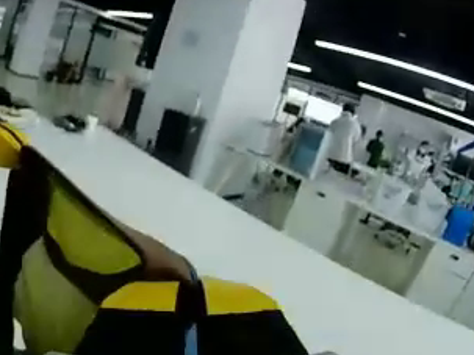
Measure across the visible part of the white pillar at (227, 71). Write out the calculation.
Physical size ~ 138.2 cm
Endpoints: (160, 52), (280, 87)
Size in pixels = sqrt((280 - 160)**2 + (87 - 52)**2) = 125 px
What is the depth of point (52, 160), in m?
1.225
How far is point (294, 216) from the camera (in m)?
2.461
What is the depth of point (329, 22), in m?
4.424
